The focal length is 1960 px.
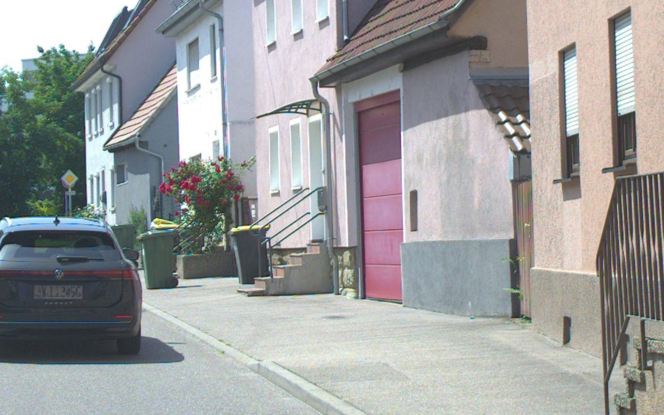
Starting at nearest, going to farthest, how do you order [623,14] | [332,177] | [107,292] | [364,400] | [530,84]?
[364,400] < [623,14] < [107,292] < [530,84] < [332,177]

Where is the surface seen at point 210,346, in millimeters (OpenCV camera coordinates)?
(-1373, 1554, 22011)

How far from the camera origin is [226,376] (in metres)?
17.8

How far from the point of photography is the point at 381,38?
29.4 meters

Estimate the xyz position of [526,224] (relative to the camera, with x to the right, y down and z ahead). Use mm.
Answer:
(2248, 203, 22828)

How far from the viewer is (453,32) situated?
2409 centimetres

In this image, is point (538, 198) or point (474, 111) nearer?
point (538, 198)

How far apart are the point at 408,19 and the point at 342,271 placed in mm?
5015

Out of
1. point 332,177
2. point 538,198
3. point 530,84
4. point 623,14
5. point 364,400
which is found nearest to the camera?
point 364,400

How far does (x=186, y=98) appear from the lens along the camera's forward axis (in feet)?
173

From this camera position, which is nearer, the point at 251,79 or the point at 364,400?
the point at 364,400

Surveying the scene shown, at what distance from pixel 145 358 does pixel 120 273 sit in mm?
1145

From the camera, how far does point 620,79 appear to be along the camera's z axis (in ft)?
53.2

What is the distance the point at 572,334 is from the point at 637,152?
333 centimetres

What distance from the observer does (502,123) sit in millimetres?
23586

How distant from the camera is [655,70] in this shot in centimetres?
1496

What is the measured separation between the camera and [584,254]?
18272mm

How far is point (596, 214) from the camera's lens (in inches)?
693

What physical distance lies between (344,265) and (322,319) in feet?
19.8

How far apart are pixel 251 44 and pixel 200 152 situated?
683cm

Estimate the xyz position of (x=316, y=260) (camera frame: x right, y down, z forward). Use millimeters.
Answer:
(-254, 859, 31866)

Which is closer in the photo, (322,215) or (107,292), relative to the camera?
(107,292)

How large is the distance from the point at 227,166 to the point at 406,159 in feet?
37.4
